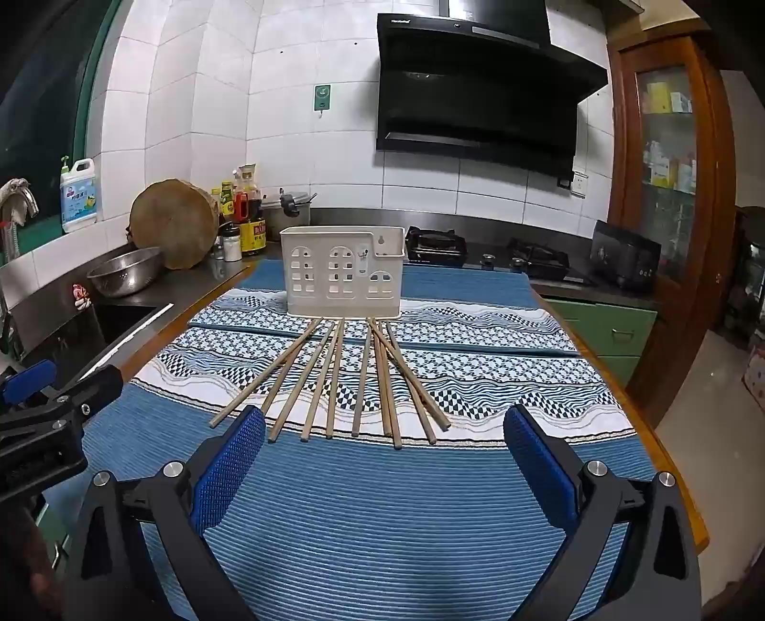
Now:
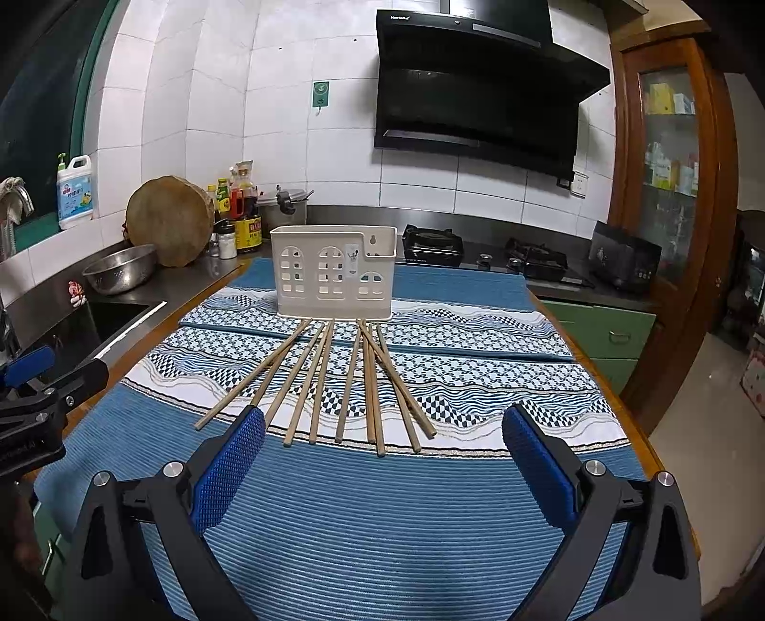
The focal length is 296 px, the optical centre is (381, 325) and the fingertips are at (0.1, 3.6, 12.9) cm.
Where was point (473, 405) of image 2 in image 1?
[484, 398]
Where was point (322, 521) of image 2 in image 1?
[341, 513]
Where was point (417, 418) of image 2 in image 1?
[431, 411]
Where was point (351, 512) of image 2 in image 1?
[369, 504]
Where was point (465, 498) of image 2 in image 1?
[480, 489]
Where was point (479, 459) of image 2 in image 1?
[493, 450]
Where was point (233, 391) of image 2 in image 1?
[246, 389]
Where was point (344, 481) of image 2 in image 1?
[361, 473]
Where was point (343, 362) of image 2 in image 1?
[355, 359]
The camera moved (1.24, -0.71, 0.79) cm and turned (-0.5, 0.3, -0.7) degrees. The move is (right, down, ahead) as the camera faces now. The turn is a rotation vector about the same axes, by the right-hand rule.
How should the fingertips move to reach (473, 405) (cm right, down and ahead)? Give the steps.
In image 1: (484, 398)
Lens distortion: small
Without the rotation = (484, 398) rotated by (0.5, -0.3, 0.7) degrees = (481, 396)
Parallax in y = 396 - 405 = -9 px, too small to triangulate
Estimated depth ≈ 31.3 cm
Right of the camera ≈ 10.4 cm
Down from the camera ≈ 9.0 cm
Offset = (right, down, depth) - fingertips = (10.4, 9.0, 31.3) - (0.1, 3.6, 12.9) = (10.3, 5.4, 18.4) cm
Would the fingertips close on that exact spot? no
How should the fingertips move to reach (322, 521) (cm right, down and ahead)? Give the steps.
In image 1: (341, 513)
Lens distortion: too large to triangulate
Estimated depth ≈ 19.2 cm
Right of the camera ≈ -4.6 cm
Down from the camera ≈ 15.5 cm
Offset = (right, down, depth) - fingertips = (-4.6, 15.5, 19.2) - (0.1, 3.6, 12.9) = (-4.7, 11.9, 6.3) cm
Would the fingertips close on that exact spot? no
